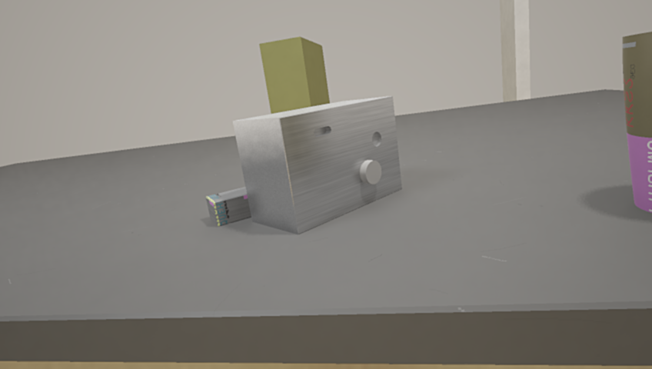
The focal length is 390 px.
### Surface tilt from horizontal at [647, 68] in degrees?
87 degrees

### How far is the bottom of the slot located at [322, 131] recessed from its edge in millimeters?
6 millimeters

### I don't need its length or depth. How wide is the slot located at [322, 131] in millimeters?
6 millimeters

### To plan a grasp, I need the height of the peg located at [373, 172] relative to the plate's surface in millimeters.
7 millimeters

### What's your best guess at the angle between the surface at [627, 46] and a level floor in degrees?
88 degrees

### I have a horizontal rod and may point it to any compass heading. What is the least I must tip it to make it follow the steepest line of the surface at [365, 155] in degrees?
90 degrees

